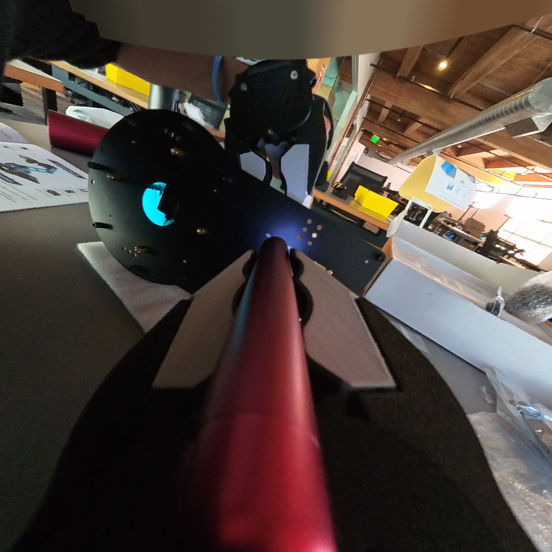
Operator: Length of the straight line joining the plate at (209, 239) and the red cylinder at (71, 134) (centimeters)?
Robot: around 44.6 cm
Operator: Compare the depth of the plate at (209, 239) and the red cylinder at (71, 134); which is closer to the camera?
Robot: the plate
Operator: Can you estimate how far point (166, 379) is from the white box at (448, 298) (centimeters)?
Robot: around 41.6 cm
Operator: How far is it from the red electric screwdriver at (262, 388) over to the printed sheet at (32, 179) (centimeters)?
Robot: around 46.2 cm
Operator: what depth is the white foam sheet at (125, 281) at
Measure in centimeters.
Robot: around 23.0 cm
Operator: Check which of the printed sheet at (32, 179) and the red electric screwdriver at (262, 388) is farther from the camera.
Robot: the printed sheet
